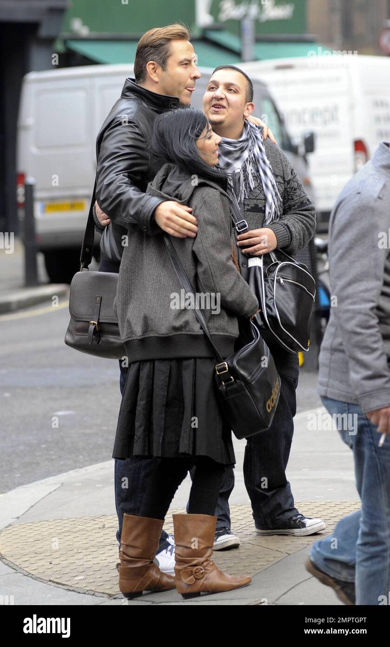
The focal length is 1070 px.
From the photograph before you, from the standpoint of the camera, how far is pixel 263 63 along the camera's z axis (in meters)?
17.3

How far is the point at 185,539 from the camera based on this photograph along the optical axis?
3613mm

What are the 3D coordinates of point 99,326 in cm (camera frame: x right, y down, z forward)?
(-35, 1, 395)

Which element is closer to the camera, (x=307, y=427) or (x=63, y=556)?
(x=63, y=556)

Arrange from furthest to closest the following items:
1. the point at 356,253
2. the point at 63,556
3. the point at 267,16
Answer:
the point at 267,16 → the point at 63,556 → the point at 356,253

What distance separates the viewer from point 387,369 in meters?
2.94

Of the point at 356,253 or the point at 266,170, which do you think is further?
the point at 266,170

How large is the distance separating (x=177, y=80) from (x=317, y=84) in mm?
13090

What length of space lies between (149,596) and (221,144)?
5.55 ft

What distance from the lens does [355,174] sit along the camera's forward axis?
3137 millimetres

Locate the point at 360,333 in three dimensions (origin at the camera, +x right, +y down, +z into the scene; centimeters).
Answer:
(45, 3, 292)

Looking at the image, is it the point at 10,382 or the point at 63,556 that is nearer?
the point at 63,556

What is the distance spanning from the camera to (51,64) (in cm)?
2181

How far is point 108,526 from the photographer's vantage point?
466cm

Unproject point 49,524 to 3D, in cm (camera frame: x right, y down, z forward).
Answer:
(-65, 90, 477)

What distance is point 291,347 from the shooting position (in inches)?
161

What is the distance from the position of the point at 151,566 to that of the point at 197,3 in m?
21.2

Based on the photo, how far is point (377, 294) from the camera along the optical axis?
2.93m

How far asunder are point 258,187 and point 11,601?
179cm

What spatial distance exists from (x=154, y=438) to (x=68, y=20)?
19260 mm

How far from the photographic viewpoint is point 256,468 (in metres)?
4.35

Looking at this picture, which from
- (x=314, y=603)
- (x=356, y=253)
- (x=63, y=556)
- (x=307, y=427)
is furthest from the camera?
(x=307, y=427)

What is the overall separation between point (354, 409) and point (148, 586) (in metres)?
1.16
